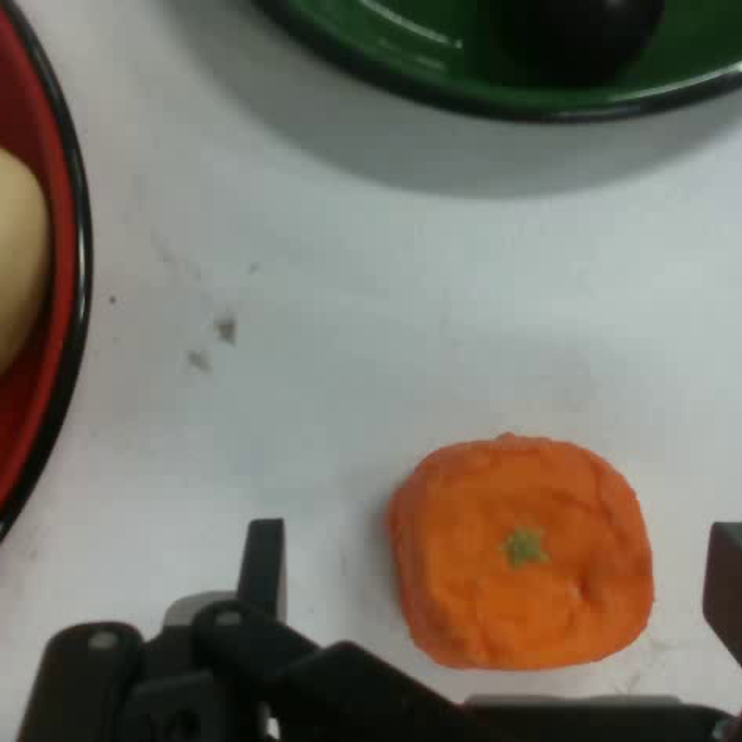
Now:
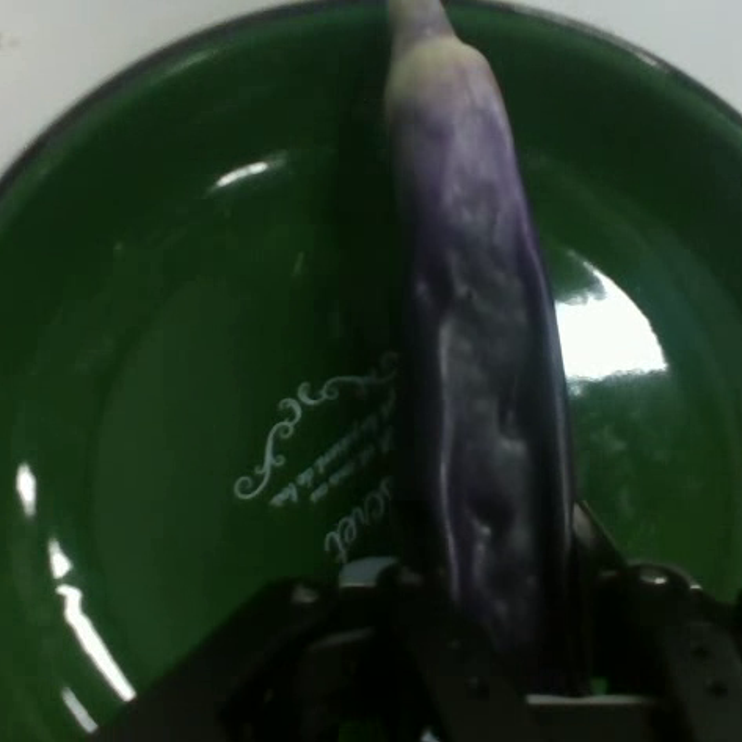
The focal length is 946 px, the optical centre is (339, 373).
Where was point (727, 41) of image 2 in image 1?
out of view
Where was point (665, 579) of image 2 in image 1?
on the gripper
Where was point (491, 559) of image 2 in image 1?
out of view
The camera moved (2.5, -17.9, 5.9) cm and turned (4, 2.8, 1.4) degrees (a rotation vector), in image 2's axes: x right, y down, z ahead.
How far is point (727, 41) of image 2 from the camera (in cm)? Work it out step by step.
Same point in image 1: out of view, so can't triangulate
Depth by eye ≈ 26.4 cm
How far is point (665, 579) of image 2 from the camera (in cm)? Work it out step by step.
Same point in image 1: it moves with the camera, so can't triangulate
Depth by eye ≈ 13.6 cm
